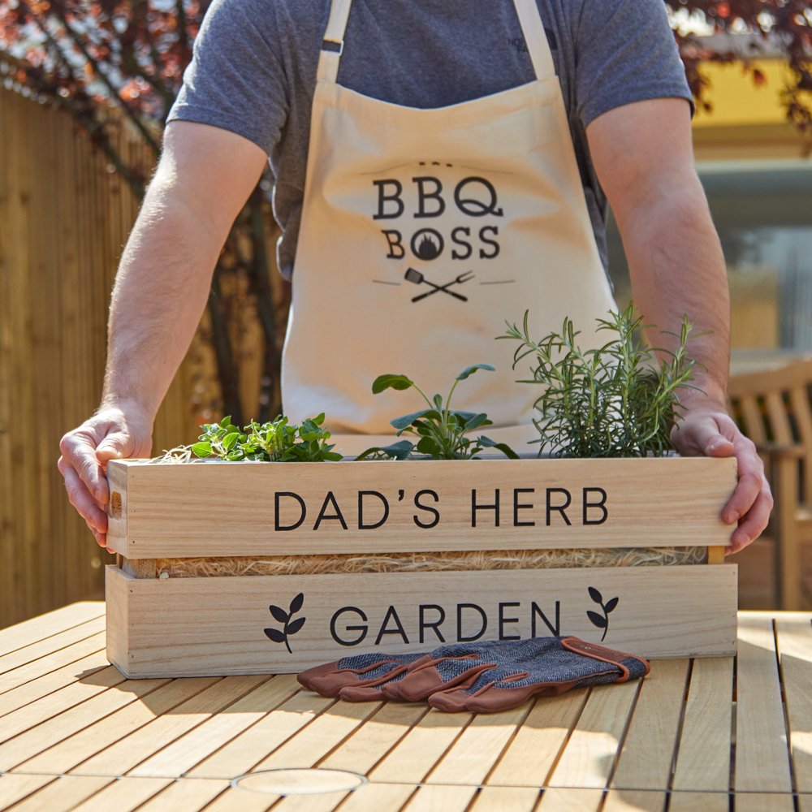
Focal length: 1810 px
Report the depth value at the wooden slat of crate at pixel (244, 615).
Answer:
152 cm
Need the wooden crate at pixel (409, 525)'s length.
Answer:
52 cm
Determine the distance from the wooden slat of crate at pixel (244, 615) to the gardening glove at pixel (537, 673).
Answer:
26 cm
